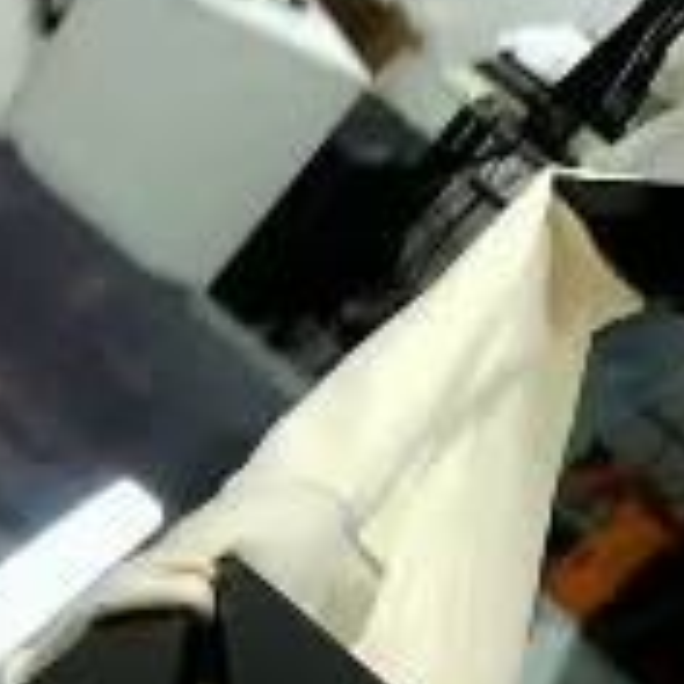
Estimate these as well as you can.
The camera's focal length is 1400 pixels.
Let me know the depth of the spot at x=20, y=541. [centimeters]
90.3cm.

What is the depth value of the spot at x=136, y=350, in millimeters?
1196mm.

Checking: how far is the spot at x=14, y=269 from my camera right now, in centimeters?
116.9cm.

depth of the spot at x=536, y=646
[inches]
49.3in.

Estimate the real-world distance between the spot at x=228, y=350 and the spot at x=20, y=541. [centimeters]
43.1cm.

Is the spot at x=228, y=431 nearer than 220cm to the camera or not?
Yes.

